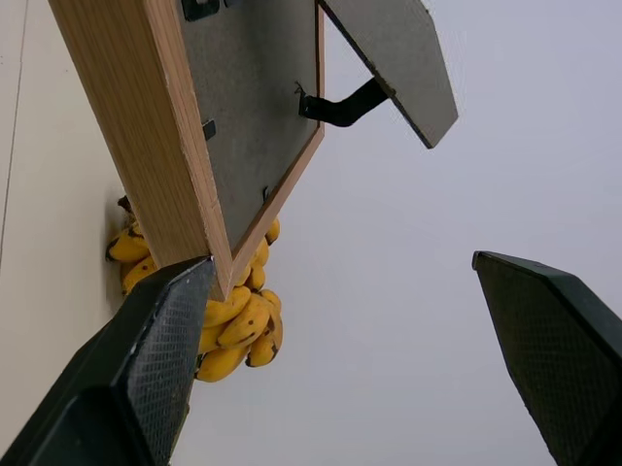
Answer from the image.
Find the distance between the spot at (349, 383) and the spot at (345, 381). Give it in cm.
0.8

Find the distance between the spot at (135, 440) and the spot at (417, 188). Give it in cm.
57.1

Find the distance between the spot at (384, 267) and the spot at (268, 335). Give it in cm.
22.8

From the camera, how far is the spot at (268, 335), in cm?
43.8

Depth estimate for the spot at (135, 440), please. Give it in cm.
6.2

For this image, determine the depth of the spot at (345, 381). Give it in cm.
57.9

